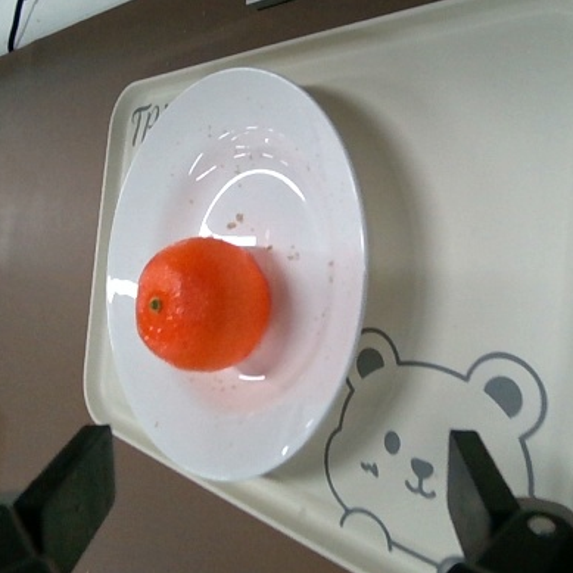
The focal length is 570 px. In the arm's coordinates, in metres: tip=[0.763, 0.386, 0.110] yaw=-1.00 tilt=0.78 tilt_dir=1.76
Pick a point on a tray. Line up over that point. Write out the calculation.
Tray: at (497, 174)
Going straight down, the gripper lands at: (469, 399)
Error right in the picture: about 0.017 m
Error up in the picture: about 0.096 m
Picture right, in the arm's axes = (cos(yaw), sin(yaw)) = (cos(-1.00), sin(-1.00)) = (0.540, -0.841)
Picture up, in the arm's axes = (-sin(yaw), cos(yaw)) = (0.841, 0.540)
Move = error right * picture right + error up * picture up = 0.017 * (0.540, -0.841) + 0.096 * (0.841, 0.540) = (0.090, 0.038) m
Target = tip + move = (0.763, 0.386) + (0.090, 0.038) = (0.853, 0.424) m
Length of the move = sqrt(0.090^2 + 0.038^2) = 0.098 m
Lined up already (within 0.02 m)? 0.098 >= 0.02, so no
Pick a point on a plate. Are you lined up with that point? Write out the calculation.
Plate: at (290, 174)
Going straight down, the gripper lands at: (469, 399)
Error right in the picture: about -0.094 m
Error up in the picture: about 0.114 m
Picture right, in the arm's axes = (cos(yaw), sin(yaw)) = (cos(-1.00), sin(-1.00)) = (0.540, -0.841)
Picture up, in the arm's axes = (-sin(yaw), cos(yaw)) = (0.841, 0.540)
Move = error right * picture right + error up * picture up = -0.094 * (0.540, -0.841) + 0.114 * (0.841, 0.540) = (0.045, 0.141) m
Target = tip + move = (0.763, 0.386) + (0.045, 0.141) = (0.808, 0.527) m
Length of the move = sqrt(0.045^2 + 0.141^2) = 0.148 m
Lined up (within 0.02 m)? 0.148 >= 0.02, so no
